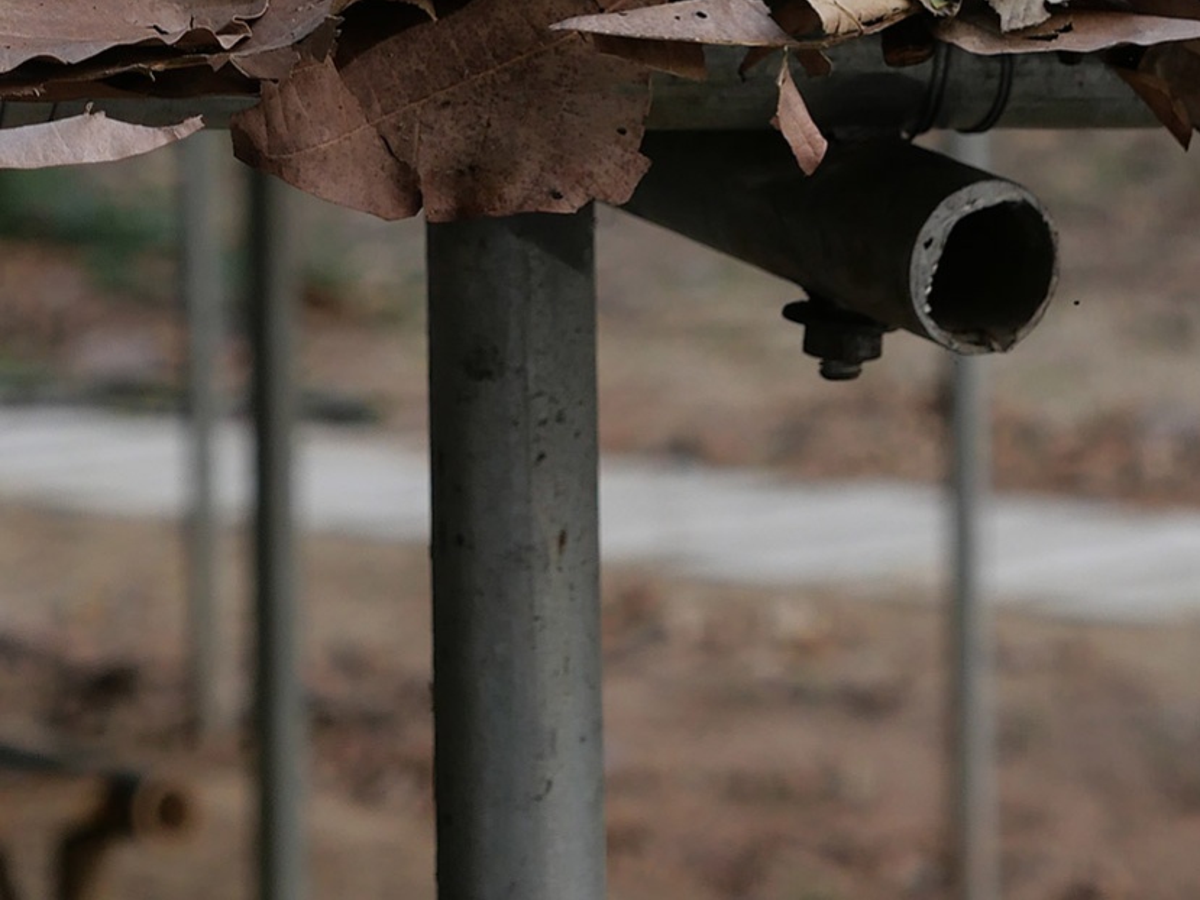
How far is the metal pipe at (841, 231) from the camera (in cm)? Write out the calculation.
Endpoints: (647, 138), (1050, 296)
Physical size ≈ 12.1 cm
Size in the image = √((1050 - 647)² + (296 - 138)²) = 433 px
Focal length ≈ 7660 px
Distance from the camera = focal length · physical size / size in the image = 7660 · 12.1 / 433 = 214.1 cm
